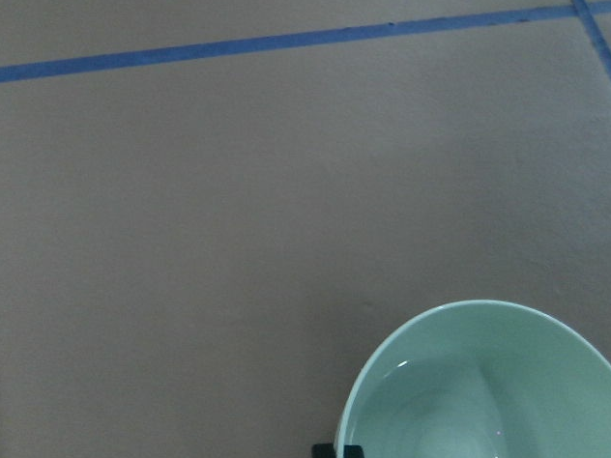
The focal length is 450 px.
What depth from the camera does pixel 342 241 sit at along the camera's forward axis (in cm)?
22.5

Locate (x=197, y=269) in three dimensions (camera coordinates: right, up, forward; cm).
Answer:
(-5.1, -1.9, 21.2)

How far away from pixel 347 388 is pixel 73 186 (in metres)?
0.161

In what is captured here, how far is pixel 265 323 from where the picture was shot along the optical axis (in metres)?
0.207

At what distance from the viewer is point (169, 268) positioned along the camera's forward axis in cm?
21.0

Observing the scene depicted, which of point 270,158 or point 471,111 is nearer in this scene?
point 270,158

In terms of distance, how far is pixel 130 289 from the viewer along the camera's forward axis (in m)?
0.205

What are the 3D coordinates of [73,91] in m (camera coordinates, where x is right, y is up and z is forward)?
(-0.120, 0.071, 0.232)

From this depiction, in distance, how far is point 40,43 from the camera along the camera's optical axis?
0.239m

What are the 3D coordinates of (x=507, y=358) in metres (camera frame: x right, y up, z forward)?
(0.086, -0.055, 0.191)

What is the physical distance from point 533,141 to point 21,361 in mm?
282

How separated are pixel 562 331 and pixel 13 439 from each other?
0.224 meters

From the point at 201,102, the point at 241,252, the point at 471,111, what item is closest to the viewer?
the point at 241,252

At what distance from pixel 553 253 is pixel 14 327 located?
0.864ft

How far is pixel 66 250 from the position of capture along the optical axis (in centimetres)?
20.7

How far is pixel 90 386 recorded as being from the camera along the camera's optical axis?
190 mm

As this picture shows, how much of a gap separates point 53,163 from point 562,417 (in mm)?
256

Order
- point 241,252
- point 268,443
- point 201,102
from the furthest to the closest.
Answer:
point 201,102 > point 241,252 > point 268,443

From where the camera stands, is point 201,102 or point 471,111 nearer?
point 201,102

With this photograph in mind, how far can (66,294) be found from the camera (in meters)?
0.200

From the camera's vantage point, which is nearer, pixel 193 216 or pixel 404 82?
pixel 193 216

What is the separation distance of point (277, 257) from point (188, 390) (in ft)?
0.236

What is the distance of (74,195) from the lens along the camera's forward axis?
215 mm
